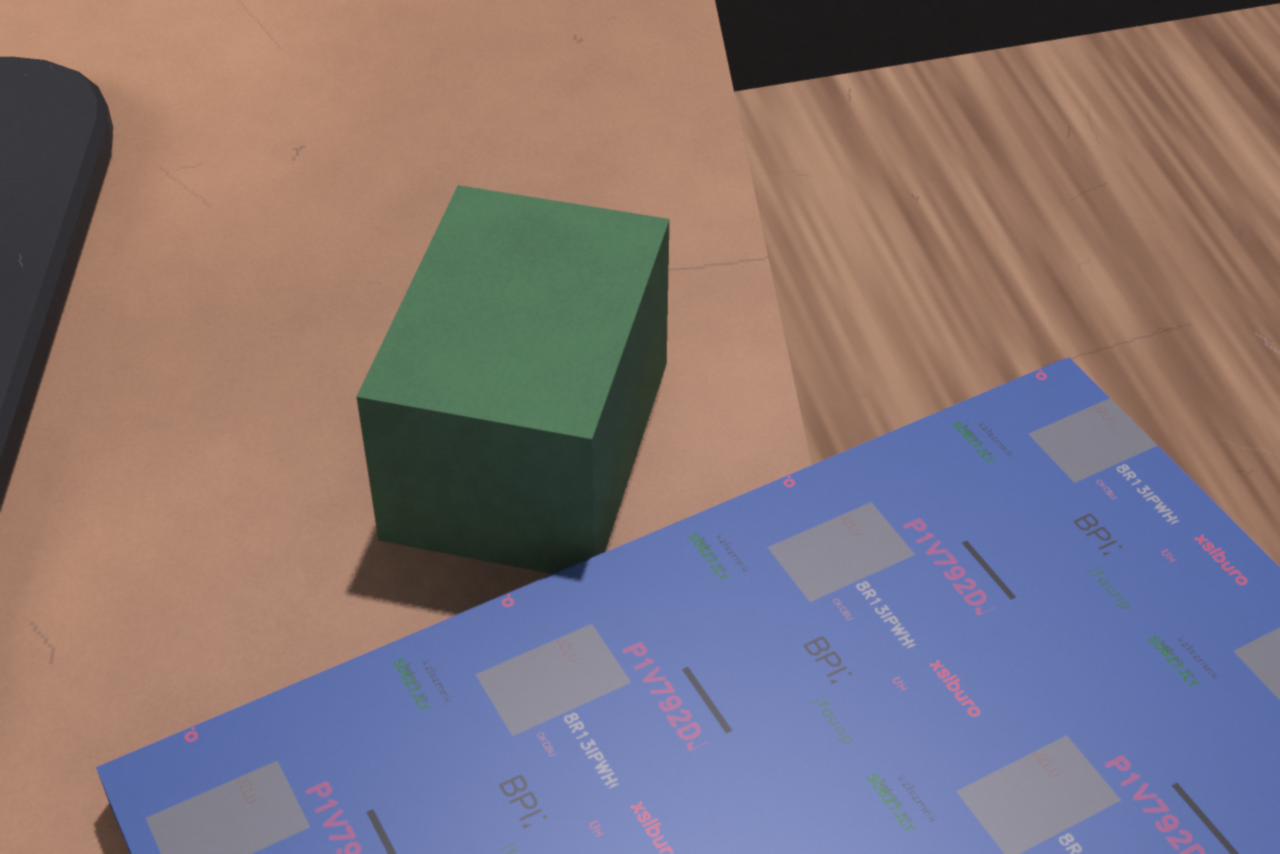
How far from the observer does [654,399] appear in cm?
37.4

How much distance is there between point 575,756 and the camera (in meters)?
0.30

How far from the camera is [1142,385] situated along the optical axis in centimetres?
37.9

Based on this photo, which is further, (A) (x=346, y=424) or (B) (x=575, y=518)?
(A) (x=346, y=424)

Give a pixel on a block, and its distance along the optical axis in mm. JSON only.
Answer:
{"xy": [517, 380], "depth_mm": 325}

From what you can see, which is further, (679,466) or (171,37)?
(171,37)

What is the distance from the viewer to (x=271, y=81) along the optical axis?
1.465 feet

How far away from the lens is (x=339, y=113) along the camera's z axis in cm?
43.8

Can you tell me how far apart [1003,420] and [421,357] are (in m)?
0.11

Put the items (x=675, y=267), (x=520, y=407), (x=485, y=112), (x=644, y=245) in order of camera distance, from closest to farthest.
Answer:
(x=520, y=407), (x=644, y=245), (x=675, y=267), (x=485, y=112)

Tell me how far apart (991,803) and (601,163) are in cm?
18.6

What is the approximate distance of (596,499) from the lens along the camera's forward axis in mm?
330

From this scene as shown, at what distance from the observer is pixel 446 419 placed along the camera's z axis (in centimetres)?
32.1

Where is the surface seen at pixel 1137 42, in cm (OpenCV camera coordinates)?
(12.1, -9.4, 45.9)

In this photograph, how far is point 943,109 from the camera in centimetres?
44.1

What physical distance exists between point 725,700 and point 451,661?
1.83 inches

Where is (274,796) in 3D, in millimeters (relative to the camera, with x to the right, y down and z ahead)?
(-58, 59, 299)

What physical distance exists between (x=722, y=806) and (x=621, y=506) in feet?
0.25
